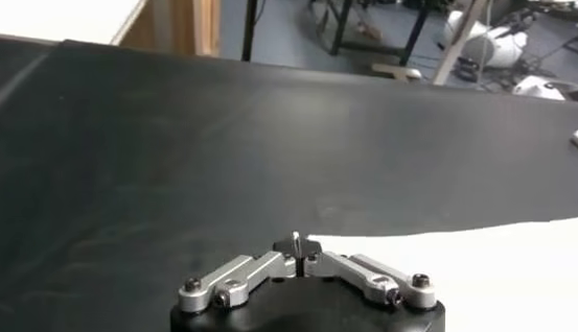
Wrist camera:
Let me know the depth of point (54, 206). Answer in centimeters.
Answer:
Looks like 21.8 cm.
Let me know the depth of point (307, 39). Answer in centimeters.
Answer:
Looks like 240.8 cm.
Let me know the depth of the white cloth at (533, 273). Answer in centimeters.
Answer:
Looks like 24.6 cm.
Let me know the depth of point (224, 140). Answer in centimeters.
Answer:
Looks like 29.0 cm.
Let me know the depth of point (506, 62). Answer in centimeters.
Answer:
Looks like 247.9 cm.
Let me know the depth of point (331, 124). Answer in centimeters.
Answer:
Looks like 33.2 cm.
